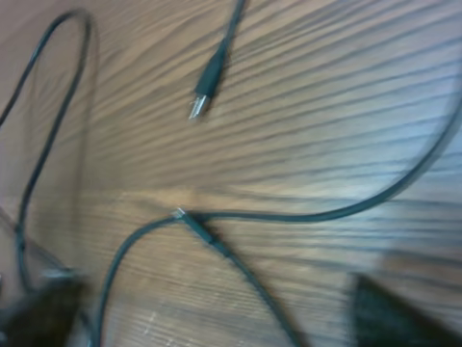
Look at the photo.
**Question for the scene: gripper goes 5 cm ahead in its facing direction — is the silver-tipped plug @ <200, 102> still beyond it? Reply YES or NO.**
YES

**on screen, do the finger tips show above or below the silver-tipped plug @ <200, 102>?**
below

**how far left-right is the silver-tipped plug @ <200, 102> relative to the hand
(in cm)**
1.4 cm left

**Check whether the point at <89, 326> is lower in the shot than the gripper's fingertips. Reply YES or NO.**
YES

